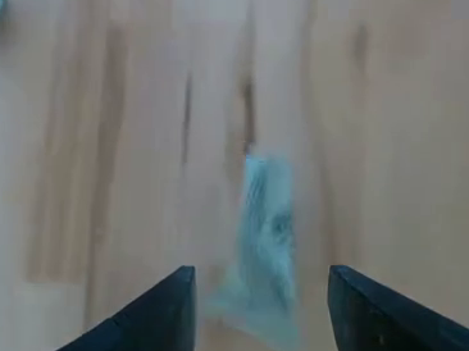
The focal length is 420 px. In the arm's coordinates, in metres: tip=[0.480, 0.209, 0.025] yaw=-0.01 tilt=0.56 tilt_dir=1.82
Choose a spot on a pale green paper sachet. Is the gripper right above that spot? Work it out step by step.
Pale green paper sachet: at (258, 267)
Where the gripper would land: (269, 285)
Gap right in the picture ≈ -0.004 m
Gap up in the picture ≈ 0.006 m
Picture right, in the arm's axes = (cos(yaw), sin(yaw)) = (cos(-0.01), sin(-0.01)) = (1.000, -0.010)
Picture up, in the arm's axes = (-sin(yaw), cos(yaw)) = (0.010, 1.000)
Move = gap right × picture right + gap up × picture up = -0.004 × (1.000, -0.010) + 0.006 × (0.010, 1.000) = (-0.004, 0.006) m
New position = tip + move = (0.480, 0.209) + (-0.004, 0.006) = (0.476, 0.215) m
Distance to move = √((-0.004)² + 0.006²) = 0.007 m
Lined up (within 0.02 m)? 0.007 < 0.02, so yes
